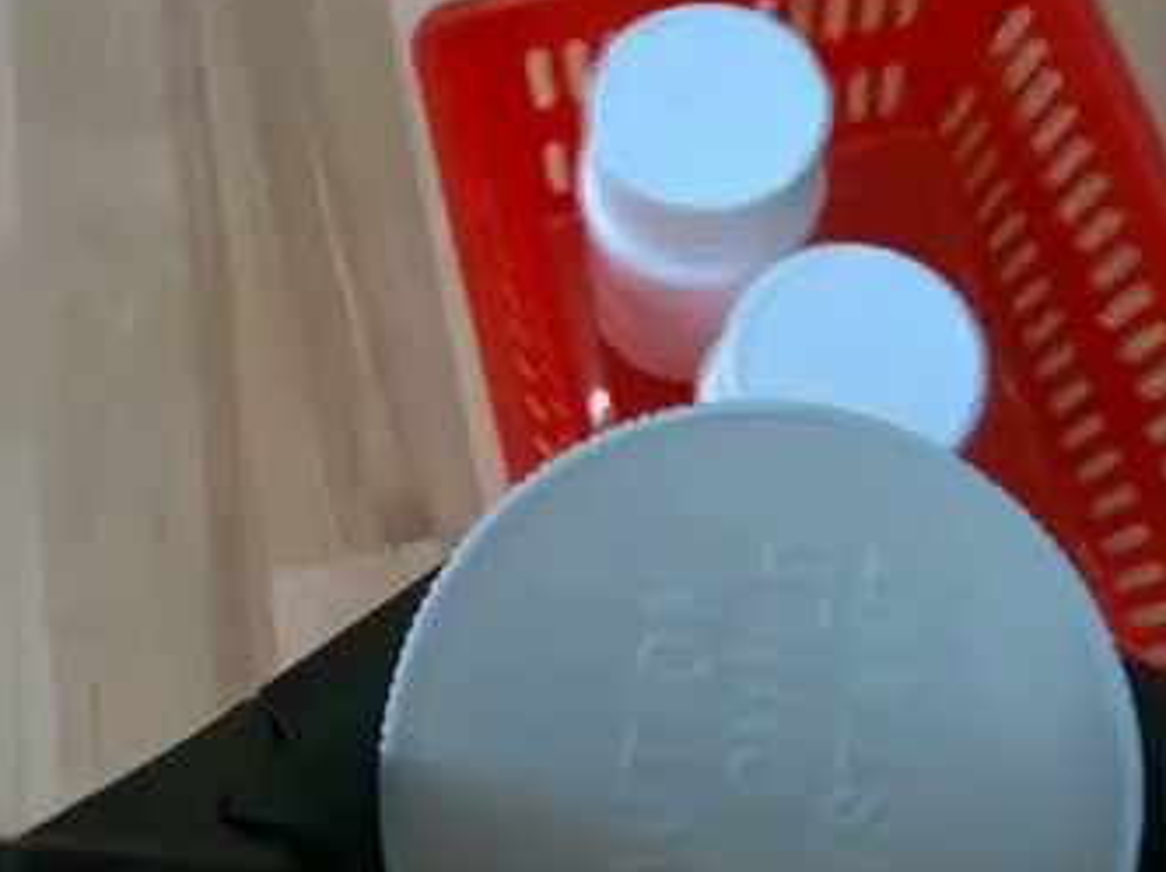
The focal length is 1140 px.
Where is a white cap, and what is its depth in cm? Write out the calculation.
Location: (761, 726)
Edge pixels: (386, 724), (1136, 724)
Apparent span = 1136 - 386 = 750 px
Real span ≈ 4.5 cm
Distance from the camera = focal length · real span / apparent span = 1140 · 4.5 / 750 = 6.8 cm
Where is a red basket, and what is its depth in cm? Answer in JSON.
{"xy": [1003, 173], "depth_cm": 21.2}
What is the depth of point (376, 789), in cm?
6.9
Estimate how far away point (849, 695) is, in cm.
6.8
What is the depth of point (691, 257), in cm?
17.1
